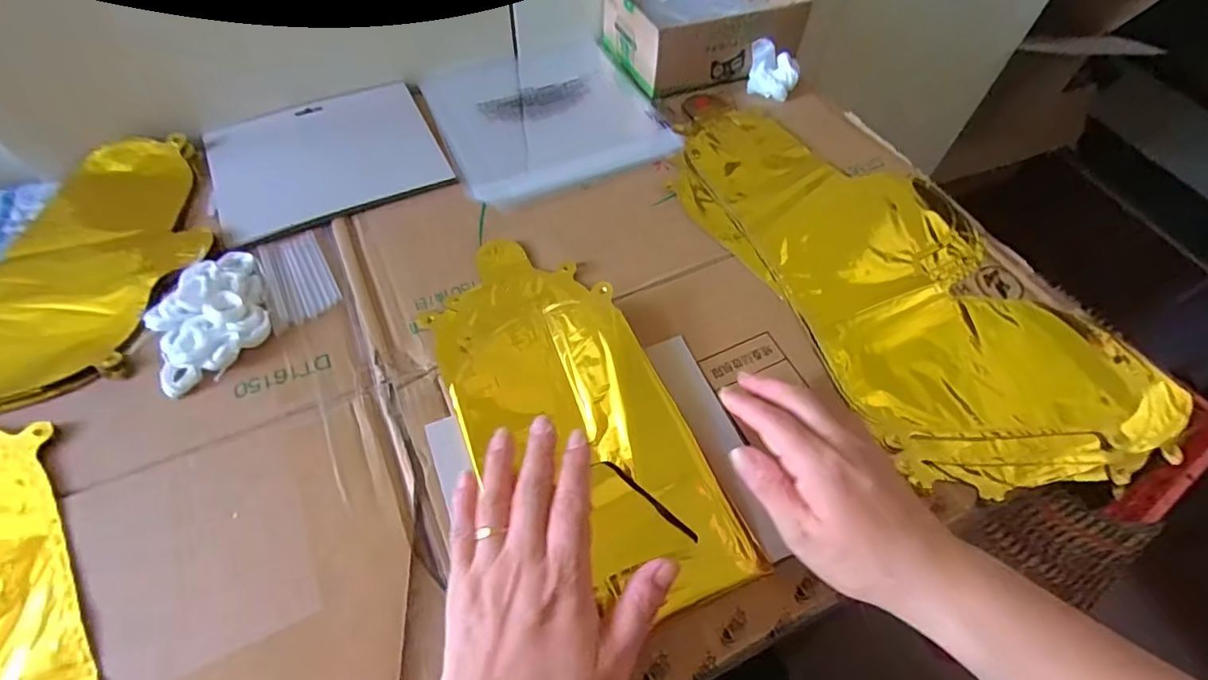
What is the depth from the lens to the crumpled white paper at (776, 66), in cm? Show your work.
Opposite edges: (767, 38), (768, 99)
Physical span across the line of sight ≈ 6.3 cm
Span in the image = sqrt((768 - 767)^2 + (99 - 38)^2) = 61 px
Focal length ≈ 550 px
Distance from the camera = focal length * physical span / span in the image = 550 * 6.3 / 61 = 56.8 cm
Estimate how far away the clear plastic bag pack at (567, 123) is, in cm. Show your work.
Opposite edges: (449, 151), (642, 93)
Physical span across the line of sight ≈ 20.5 cm
Span in the image = sqrt((642 - 449)^2 + (151 - 93)^2) = 202 px
Distance from the camera = focal length * physical span / span in the image = 550 * 20.5 / 202 = 55.8 cm
